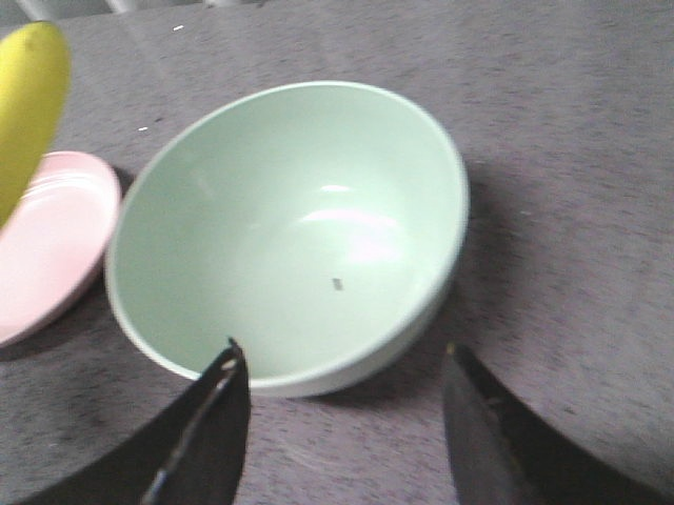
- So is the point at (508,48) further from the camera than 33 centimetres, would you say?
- yep
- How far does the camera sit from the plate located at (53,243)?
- 43.5 centimetres
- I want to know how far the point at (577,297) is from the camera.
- 30.2 centimetres
